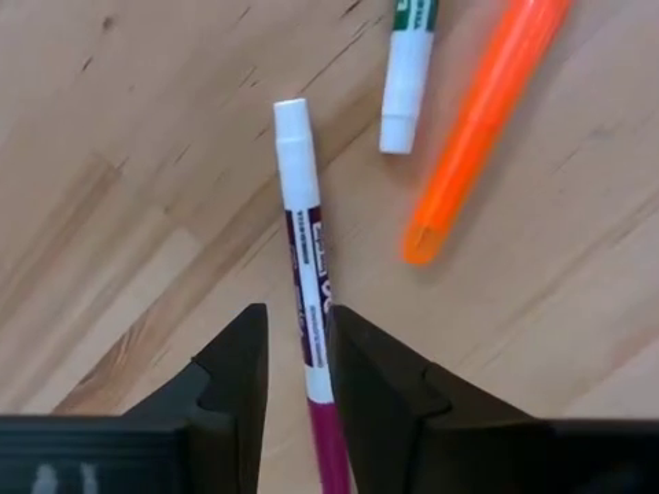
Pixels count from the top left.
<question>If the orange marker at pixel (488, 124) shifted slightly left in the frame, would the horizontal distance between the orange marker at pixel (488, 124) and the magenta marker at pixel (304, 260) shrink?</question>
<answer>yes</answer>
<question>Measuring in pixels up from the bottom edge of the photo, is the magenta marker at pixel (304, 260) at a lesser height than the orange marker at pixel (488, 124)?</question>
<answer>yes</answer>
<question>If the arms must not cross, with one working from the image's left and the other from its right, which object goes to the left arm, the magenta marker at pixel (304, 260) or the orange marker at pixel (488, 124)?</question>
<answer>the magenta marker</answer>
